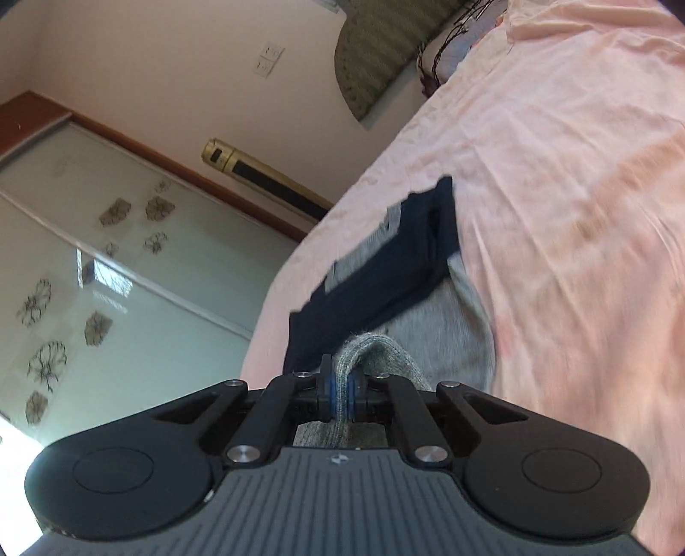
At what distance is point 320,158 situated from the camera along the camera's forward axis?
1.448 metres

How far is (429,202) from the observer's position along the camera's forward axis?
360mm

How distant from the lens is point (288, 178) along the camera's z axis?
4.528ft

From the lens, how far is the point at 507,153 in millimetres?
274

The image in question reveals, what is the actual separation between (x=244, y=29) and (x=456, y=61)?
3.214 ft

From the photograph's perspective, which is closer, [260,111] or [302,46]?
[302,46]

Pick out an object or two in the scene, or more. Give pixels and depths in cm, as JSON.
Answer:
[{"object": "bed", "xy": [578, 214], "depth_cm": 17.3}, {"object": "navy collar", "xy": [385, 274], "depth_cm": 37.6}]

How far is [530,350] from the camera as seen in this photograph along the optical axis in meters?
0.175

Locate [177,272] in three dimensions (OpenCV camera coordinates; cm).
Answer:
(-66.9, -6.0, 121.0)

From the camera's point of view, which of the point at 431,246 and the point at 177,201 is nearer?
the point at 431,246

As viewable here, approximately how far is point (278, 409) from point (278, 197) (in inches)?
55.14

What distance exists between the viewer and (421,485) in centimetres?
4.7

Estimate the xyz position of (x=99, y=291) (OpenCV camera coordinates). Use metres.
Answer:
(-0.873, 0.016, 0.929)

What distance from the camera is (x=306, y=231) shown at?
176.8cm

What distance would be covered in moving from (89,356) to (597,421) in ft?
3.848

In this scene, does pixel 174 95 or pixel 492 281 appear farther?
pixel 174 95

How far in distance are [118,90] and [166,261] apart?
1068 mm

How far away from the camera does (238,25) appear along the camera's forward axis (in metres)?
1.006
